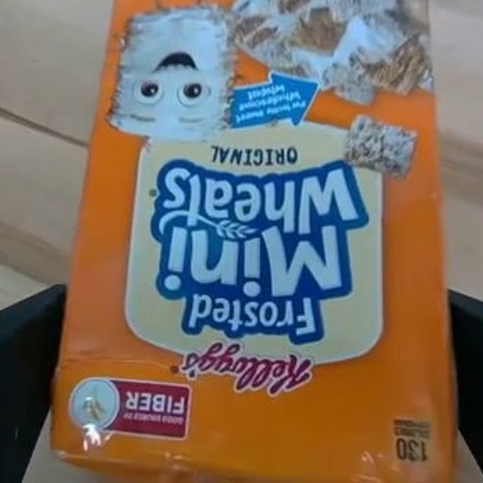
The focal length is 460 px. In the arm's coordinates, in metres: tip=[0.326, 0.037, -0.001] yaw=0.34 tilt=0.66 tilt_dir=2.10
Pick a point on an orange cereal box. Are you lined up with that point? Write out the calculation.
Orange cereal box: pixel (255, 365)
Spot straight below the gripper: (255, 308)
Gap right in the picture ~ 0.001 m
Gap up in the picture ~ -0.013 m
Picture right, in the arm's axes = (cos(yaw), sin(yaw)) = (cos(0.34), sin(0.34)) = (0.943, 0.333)
Picture up, in the arm's axes = (-sin(yaw), cos(yaw)) = (-0.333, 0.943)
Move = gap right * picture right + gap up * picture up = 0.001 * (0.943, 0.333) + (-0.013) * (-0.333, 0.943) = (0.005, -0.012) m
Goal = tip + move = (0.326, 0.037) + (0.005, -0.012) = (0.331, 0.025) m
Distance to move = sqrt(0.005**2 + (-0.012)**2) = 0.013 m
Lined up (within 0.02 m)? 0.013 < 0.02, so yes
